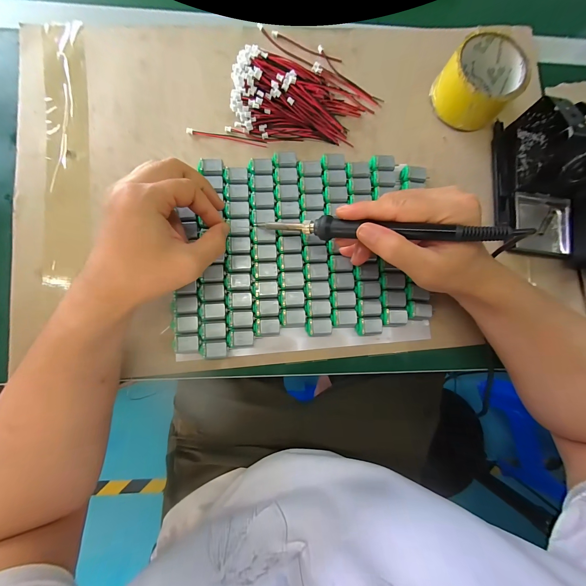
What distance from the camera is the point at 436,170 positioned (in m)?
0.312

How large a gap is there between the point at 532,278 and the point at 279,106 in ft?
1.173

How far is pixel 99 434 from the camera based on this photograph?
9.86 inches

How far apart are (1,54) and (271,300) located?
42.0cm

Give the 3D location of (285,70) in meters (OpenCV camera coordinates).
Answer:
(-0.009, -0.251, 0.293)

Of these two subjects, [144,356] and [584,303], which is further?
[584,303]

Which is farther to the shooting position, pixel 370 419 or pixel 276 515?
pixel 370 419

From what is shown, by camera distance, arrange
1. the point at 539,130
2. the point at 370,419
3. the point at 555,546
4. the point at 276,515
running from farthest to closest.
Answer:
1. the point at 370,419
2. the point at 539,130
3. the point at 276,515
4. the point at 555,546

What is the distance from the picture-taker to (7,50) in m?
0.299

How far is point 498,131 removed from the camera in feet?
1.060

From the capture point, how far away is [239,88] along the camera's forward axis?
0.284m

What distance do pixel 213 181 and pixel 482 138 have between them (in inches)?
13.19

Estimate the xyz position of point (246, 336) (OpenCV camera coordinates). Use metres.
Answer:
(-0.047, 0.044, 0.264)

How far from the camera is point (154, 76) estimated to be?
0.303 m

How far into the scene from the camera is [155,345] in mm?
269

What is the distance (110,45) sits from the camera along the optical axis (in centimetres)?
30.3

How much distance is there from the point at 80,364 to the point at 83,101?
0.300m

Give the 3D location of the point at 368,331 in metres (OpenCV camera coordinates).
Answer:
(0.079, 0.040, 0.273)

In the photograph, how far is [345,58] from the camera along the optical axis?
0.322m

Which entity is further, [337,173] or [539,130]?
[539,130]

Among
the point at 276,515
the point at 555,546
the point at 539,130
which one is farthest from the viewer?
the point at 539,130

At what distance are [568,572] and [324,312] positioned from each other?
0.828ft

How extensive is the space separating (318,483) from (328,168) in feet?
1.231
